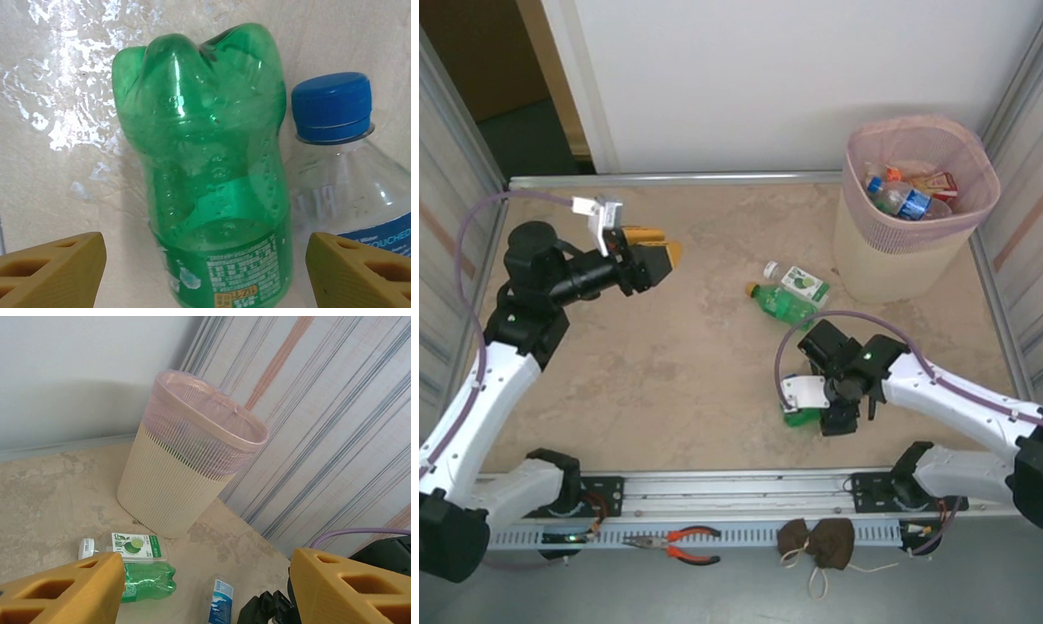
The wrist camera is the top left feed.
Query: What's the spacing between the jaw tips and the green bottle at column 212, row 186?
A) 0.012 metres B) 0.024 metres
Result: B
